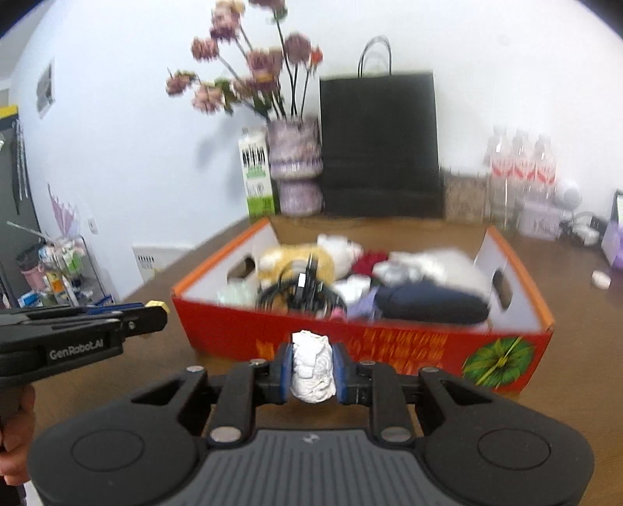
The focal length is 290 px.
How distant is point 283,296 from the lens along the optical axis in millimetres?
312

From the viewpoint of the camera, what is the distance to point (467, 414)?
0.059m

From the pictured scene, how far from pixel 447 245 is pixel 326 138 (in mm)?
374

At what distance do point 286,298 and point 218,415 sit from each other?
0.246 metres

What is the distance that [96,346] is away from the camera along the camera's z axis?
0.367 feet

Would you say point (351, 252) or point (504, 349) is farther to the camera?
point (351, 252)

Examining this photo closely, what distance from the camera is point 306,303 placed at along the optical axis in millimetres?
298

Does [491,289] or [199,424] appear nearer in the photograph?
[199,424]

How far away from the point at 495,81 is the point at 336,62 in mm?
395

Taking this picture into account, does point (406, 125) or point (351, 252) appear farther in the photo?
point (406, 125)

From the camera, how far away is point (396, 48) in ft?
1.650

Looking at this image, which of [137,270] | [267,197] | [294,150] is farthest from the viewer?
[137,270]

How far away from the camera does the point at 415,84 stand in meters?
0.455

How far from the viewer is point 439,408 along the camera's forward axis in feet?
0.216

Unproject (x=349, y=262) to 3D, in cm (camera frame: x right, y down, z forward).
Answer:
(4.8, -2.4, 37.5)

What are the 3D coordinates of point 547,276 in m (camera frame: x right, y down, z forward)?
(0.369, -0.007, 0.345)

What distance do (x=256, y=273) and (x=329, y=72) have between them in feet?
1.846

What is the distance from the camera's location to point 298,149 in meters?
0.608

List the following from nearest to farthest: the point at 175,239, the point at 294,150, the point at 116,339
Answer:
1. the point at 116,339
2. the point at 294,150
3. the point at 175,239

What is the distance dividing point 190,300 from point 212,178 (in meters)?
0.746

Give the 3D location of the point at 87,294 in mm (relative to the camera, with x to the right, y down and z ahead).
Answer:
(-1436, 85, 1444)

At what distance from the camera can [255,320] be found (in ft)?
0.738

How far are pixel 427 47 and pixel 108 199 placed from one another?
55.84 inches
